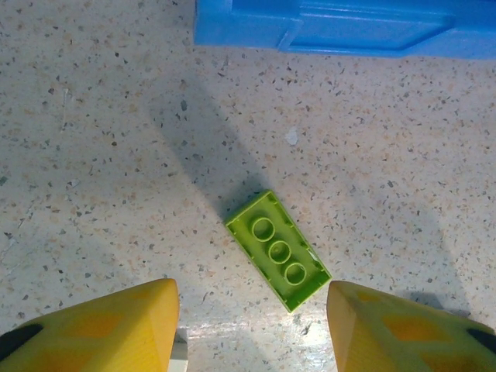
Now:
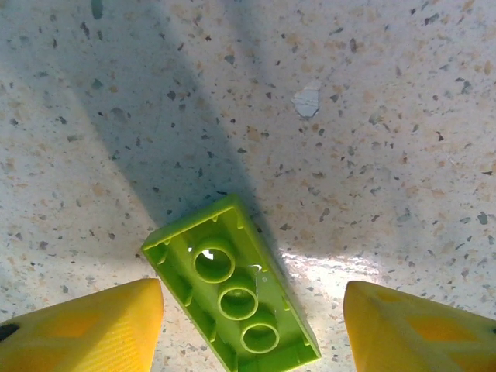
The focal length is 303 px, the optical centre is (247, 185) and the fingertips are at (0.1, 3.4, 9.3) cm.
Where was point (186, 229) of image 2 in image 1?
[244, 211]
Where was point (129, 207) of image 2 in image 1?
[205, 210]
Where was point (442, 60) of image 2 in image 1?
[348, 110]
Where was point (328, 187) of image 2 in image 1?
[311, 180]
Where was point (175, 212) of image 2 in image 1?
[231, 209]
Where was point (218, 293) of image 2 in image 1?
[267, 248]
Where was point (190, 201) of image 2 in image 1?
[239, 201]
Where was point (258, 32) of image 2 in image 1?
[263, 107]
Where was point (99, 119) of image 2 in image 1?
[186, 161]
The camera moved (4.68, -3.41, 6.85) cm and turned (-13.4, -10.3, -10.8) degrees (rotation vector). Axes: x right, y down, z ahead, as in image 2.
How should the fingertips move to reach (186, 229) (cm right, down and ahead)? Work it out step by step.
Same point in image 1: (244, 211)
Lens distortion: small
Corrected for the turn = (244, 211) rotated by (13.4, 10.3, 10.8) degrees = (301, 144)
Shift in x = 301 − 186 = 115 px
Pixels from centre = 301 − 247 = 54 px
Depth = (focal length × move right − pixels from centre × move ahead) / shift = (303 × 4.68 − 54 × 6.85) / 115 = (1418.04 − 369.9) / 115 = 1048.14 / 115 = 9.1 cm
Right of the camera = (x − centre x) × depth / focal length = (186 − 247) × 9.1 / 303 = -1.8 cm
Down from the camera = (y − centre y) × depth / focal length = (229 − 185) × 9.1 / 303 = 1.3 cm
Offset = (right, down, depth) − fingertips = (-1.8, 1.3, 9.1) − (0.1, 3.4, 9.3) = (-1.9, -2.1, -0.2) cm
Would closing now pinch that exact spot? no
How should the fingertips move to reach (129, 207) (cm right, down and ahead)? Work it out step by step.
Same point in image 1: (205, 210)
Lens distortion: small
Corrected for the turn = (205, 210) rotated by (13.4, 10.3, 10.8) degrees = (262, 136)
Shift in x = 262 − 129 = 133 px
Pixels from centre = 262 − 247 = 15 px
Depth = (focal length × move right − pixels from centre × move ahead) / shift = (303 × 4.68 − 15 × 6.85) / 133 = (1418.04 − 102.75) / 133 = 1315.29 / 133 = 9.9 cm
Right of the camera = (x − centre x) × depth / focal length = (129 − 247) × 9.9 / 303 = -3.9 cm
Down from the camera = (y − centre y) × depth / focal length = (207 − 185) × 9.9 / 303 = 0.7 cm
Offset = (right, down, depth) − fingertips = (-3.9, 0.7, 9.9) − (0.1, 3.4, 9.3) = (-4.0, -2.7, 0.6) cm
Would closing now pinch that exact spot? no
